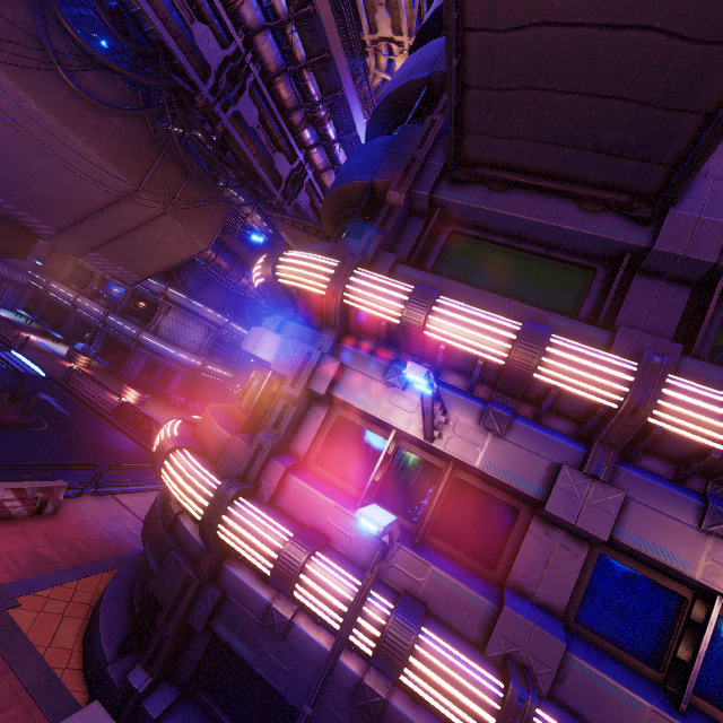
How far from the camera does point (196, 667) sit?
6805 mm

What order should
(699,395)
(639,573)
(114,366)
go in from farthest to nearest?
(114,366) > (639,573) > (699,395)

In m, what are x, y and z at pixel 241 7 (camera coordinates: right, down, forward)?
(-4.07, -11.99, 12.23)

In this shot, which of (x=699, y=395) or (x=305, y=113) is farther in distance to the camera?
(x=305, y=113)

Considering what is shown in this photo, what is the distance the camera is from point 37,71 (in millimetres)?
10961

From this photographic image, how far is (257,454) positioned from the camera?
6.89 meters

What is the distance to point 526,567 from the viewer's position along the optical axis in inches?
229

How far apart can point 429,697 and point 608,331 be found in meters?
6.00

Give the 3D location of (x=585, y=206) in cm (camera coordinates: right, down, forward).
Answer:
(412, -286, 665)

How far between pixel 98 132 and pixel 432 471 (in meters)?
15.9

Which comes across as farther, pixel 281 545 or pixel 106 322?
pixel 106 322

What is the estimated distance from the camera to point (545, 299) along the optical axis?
281 inches

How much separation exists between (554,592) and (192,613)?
619 centimetres

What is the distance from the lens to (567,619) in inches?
220

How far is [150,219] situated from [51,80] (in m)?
5.38

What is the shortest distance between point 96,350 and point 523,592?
129 ft

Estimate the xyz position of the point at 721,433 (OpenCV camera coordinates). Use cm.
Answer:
(460, 92, 462)

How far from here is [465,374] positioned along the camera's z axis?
21.6ft

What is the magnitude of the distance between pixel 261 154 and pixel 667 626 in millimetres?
18645

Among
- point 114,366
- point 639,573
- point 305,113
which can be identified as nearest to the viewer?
point 639,573

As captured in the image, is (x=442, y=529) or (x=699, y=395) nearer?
(x=699, y=395)

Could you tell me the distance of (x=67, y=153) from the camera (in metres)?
12.7

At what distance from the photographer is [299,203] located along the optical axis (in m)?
18.2
